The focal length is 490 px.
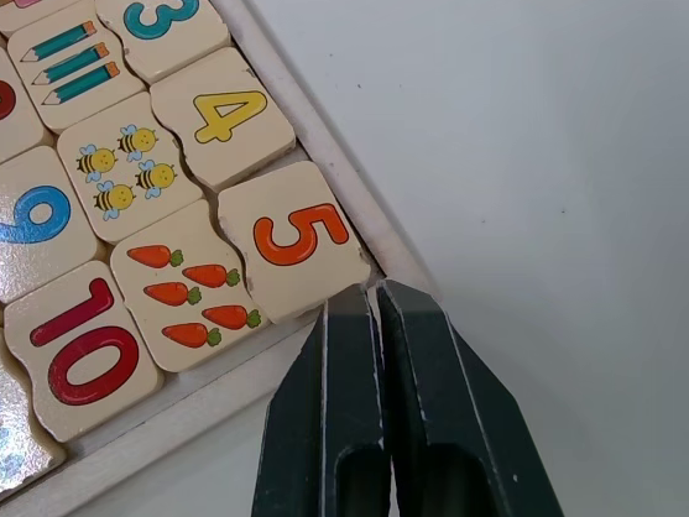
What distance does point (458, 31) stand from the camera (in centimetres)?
13.6

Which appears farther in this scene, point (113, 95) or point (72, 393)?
point (113, 95)

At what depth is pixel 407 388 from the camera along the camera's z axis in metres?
0.068

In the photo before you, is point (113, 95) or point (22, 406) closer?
point (22, 406)

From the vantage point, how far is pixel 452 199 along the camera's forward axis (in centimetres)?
12.2

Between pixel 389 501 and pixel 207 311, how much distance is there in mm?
63

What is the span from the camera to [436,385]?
67 millimetres

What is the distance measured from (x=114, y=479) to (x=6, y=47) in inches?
4.72

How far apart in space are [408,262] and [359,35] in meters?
0.067

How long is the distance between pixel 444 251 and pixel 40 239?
9.9cm

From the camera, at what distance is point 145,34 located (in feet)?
0.424

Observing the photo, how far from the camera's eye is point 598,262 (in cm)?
11.8

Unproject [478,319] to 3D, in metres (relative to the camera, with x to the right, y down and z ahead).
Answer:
(0.031, 0.014, 0.114)

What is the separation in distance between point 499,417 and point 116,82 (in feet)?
0.406

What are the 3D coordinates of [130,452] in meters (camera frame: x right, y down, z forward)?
(-0.048, 0.043, 0.103)

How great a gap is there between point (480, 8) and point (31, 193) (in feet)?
0.432

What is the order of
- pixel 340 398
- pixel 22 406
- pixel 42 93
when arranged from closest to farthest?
pixel 340 398, pixel 22 406, pixel 42 93

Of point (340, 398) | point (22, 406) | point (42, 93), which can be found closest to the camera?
point (340, 398)

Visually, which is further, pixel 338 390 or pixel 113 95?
pixel 113 95

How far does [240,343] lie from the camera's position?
110mm

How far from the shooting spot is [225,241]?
117 millimetres

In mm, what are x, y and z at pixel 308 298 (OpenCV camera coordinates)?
(-9, 9, 113)

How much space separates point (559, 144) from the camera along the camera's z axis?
127mm
